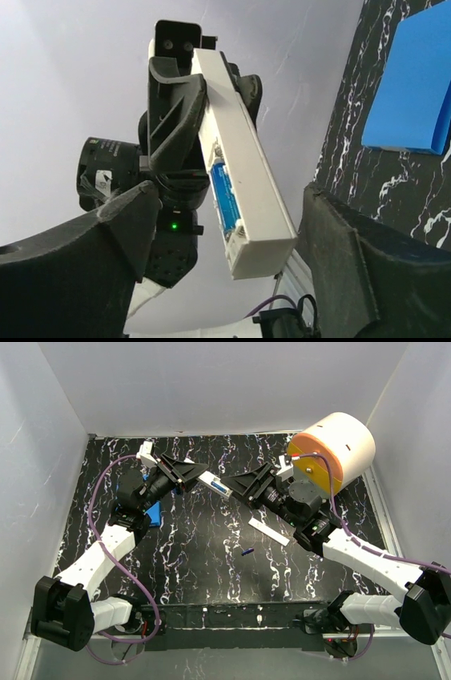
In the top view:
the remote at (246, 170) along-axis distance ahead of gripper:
10 millimeters
